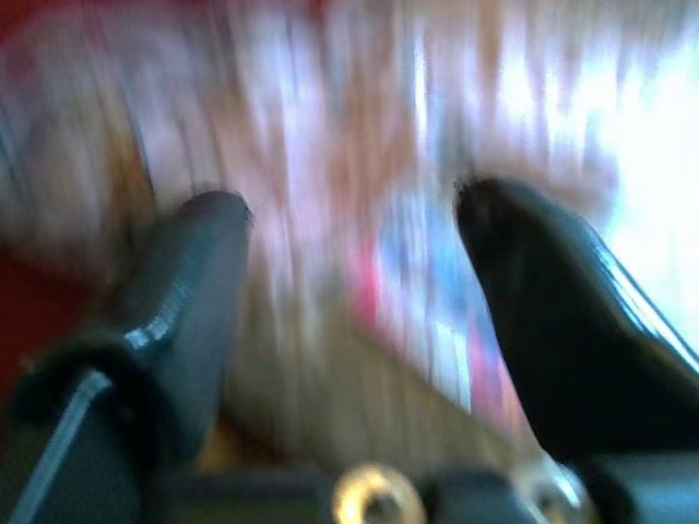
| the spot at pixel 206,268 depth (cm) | 6.8 |
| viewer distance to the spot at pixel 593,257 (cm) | 6.4 |
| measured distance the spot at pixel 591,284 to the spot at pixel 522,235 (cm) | 1.6 |
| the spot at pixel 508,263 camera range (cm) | 8.0 |
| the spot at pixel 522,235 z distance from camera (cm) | 7.5 |
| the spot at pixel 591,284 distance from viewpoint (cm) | 6.1 |
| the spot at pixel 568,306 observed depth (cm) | 6.4 |
